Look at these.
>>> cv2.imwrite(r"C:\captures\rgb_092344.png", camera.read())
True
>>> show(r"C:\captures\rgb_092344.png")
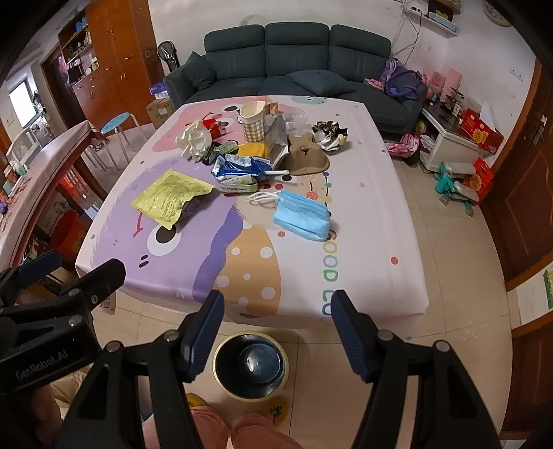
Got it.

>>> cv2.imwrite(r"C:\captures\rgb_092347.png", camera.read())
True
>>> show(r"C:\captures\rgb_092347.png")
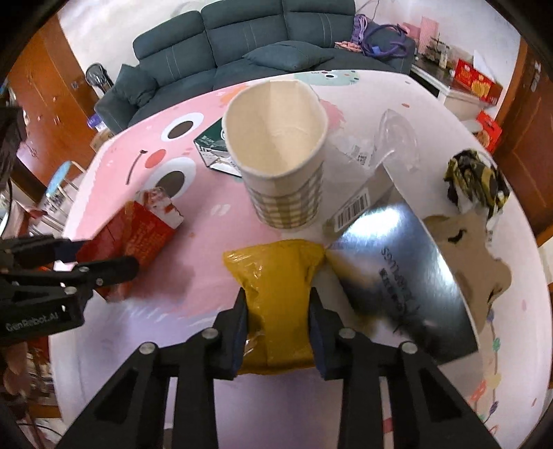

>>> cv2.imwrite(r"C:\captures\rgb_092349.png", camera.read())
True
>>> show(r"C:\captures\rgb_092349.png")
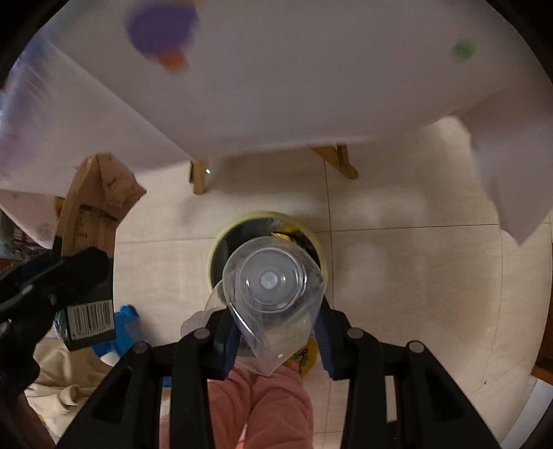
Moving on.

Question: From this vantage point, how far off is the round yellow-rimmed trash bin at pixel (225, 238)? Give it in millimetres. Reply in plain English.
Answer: The depth at the round yellow-rimmed trash bin at pixel (225, 238) is 415 mm.

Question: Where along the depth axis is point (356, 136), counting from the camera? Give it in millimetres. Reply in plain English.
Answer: Point (356, 136) has a depth from the camera of 129 mm.

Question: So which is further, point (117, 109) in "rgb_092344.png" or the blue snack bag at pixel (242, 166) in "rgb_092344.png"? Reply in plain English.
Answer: Between point (117, 109) in "rgb_092344.png" and the blue snack bag at pixel (242, 166) in "rgb_092344.png", the one lying at greater depth is point (117, 109) in "rgb_092344.png".

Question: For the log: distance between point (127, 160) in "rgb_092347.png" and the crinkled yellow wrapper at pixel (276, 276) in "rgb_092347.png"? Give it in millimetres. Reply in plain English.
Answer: Going straight from point (127, 160) in "rgb_092347.png" to the crinkled yellow wrapper at pixel (276, 276) in "rgb_092347.png" covers 293 mm.

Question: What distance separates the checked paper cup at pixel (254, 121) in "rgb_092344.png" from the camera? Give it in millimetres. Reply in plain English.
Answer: Along the camera's viewing axis, the checked paper cup at pixel (254, 121) in "rgb_092344.png" is 364 mm out.

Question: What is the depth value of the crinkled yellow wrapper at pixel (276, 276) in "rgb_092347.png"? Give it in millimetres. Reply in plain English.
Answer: Seen from the camera, the crinkled yellow wrapper at pixel (276, 276) in "rgb_092347.png" lies at a depth of 111 mm.

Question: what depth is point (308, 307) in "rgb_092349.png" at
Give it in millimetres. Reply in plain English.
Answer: From where the picture was taken, point (308, 307) in "rgb_092349.png" is about 93 mm away.

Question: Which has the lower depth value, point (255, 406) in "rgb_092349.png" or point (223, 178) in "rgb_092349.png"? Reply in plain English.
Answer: From the camera's viewpoint, the closer of point (255, 406) in "rgb_092349.png" and point (223, 178) in "rgb_092349.png" is point (255, 406) in "rgb_092349.png".

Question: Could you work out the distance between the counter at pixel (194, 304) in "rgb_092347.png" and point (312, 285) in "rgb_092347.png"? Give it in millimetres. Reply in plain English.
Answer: The distance from the counter at pixel (194, 304) in "rgb_092347.png" to point (312, 285) in "rgb_092347.png" is 85 mm.

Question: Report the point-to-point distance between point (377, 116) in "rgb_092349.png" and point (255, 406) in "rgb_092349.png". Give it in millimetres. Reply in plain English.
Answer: A string stretched from point (377, 116) in "rgb_092349.png" to point (255, 406) in "rgb_092349.png" would measure 571 mm.

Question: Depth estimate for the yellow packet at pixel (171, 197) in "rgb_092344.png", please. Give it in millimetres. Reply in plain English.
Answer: The yellow packet at pixel (171, 197) in "rgb_092344.png" lies at roughly 317 mm from the camera.

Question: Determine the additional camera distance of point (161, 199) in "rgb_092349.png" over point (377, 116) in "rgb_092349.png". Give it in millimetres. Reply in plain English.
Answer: Compared with point (377, 116) in "rgb_092349.png", point (161, 199) in "rgb_092349.png" is farther from the lens by 619 mm.

